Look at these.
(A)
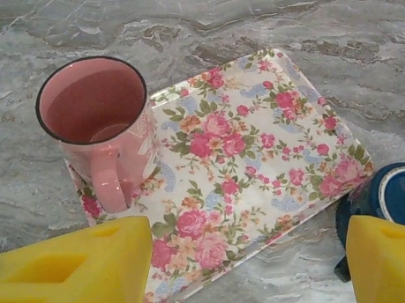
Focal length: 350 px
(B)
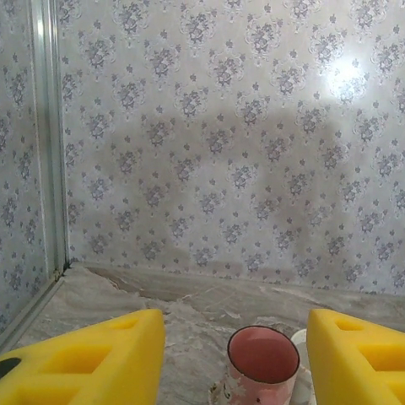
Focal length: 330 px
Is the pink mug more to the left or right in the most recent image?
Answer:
right
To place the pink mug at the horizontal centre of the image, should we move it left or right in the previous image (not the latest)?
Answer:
right
